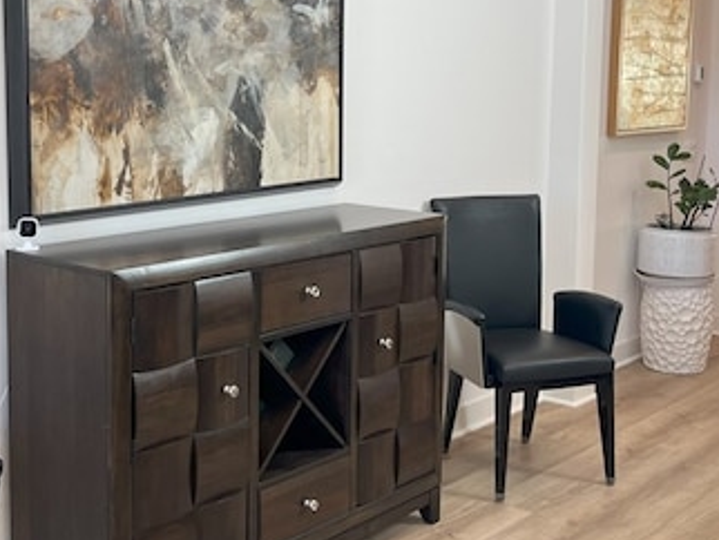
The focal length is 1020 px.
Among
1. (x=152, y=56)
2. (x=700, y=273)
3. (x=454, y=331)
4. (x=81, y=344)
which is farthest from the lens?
(x=700, y=273)

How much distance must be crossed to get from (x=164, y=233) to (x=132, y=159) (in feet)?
0.71

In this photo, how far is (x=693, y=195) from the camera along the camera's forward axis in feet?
16.0

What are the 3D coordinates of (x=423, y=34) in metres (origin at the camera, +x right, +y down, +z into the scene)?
(0.23, -0.86, 3.68)

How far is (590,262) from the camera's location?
4502 mm

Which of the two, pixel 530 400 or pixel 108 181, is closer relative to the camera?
pixel 108 181

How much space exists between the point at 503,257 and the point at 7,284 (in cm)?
192

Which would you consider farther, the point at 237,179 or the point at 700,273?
the point at 700,273

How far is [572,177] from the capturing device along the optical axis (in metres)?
4.28

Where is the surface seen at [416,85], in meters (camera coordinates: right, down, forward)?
(0.21, -0.67, 3.69)

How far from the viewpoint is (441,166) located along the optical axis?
12.6 ft

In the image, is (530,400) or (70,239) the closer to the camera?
(70,239)

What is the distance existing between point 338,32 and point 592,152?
1.51m

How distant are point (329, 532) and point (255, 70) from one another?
1.35 m

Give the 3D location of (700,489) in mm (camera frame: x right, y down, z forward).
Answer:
(1160, 744, 3628)

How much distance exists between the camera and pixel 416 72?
145 inches

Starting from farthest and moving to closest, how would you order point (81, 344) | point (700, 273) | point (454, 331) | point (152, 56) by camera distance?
1. point (700, 273)
2. point (454, 331)
3. point (152, 56)
4. point (81, 344)

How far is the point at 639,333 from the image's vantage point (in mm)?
5173

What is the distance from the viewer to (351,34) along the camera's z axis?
3371mm

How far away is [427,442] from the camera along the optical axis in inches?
126

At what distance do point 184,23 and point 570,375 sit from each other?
1705 millimetres

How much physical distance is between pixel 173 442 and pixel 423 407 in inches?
38.4

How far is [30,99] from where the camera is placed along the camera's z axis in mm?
2449
